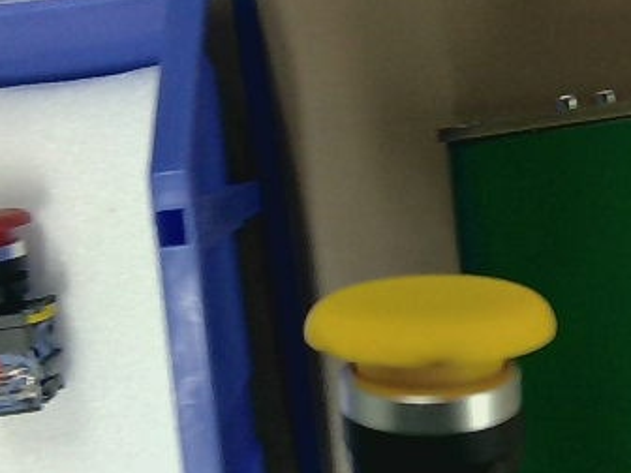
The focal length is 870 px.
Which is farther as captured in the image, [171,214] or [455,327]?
[171,214]

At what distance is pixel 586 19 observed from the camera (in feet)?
1.213

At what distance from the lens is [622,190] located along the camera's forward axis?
1.017 ft

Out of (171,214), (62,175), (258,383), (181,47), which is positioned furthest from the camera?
(258,383)

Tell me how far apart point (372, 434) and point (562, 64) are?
27.8 cm

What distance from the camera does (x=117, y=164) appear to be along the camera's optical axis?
1.181 feet

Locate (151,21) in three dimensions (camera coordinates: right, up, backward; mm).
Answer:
(-60, 79, -330)

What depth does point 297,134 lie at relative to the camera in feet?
1.263

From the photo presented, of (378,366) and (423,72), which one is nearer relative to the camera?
(378,366)

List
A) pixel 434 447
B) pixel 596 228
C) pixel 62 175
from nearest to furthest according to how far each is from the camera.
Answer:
pixel 434 447 < pixel 596 228 < pixel 62 175

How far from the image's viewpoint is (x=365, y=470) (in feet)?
0.452

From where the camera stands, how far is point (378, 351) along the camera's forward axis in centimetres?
13.8

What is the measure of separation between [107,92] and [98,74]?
0.012 meters

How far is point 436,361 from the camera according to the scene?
0.136 metres

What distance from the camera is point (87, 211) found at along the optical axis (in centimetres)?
36.3

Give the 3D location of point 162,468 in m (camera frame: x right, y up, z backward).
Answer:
(-0.065, -0.099, -0.374)

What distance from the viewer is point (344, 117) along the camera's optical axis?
0.382 m

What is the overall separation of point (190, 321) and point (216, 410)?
1.11 inches

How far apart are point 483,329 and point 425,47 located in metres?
0.257

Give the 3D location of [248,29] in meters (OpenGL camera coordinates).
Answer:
(-0.028, 0.089, -0.381)

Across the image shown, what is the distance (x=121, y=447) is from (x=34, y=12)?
179 mm

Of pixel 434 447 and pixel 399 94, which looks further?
pixel 399 94
